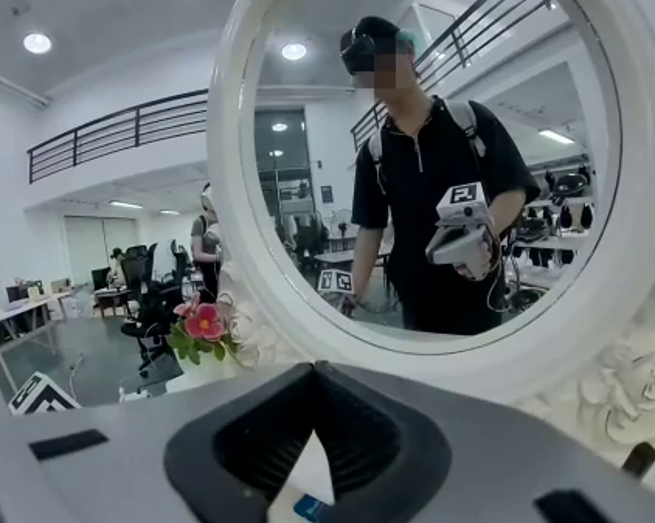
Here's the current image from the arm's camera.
**Question:** The spot at [483, 357] vs the spot at [176, 159], which is nearer the lens?
**Answer:** The spot at [483, 357], I think.

**Question:** Give me the range from the camera to the spot at [138, 266].
**Answer:** The spot at [138, 266] sits about 2.44m away.

**Question:** Estimate how far from the lens the spot at [461, 402] is.
**Answer:** The camera is 0.07m from the spot at [461, 402].

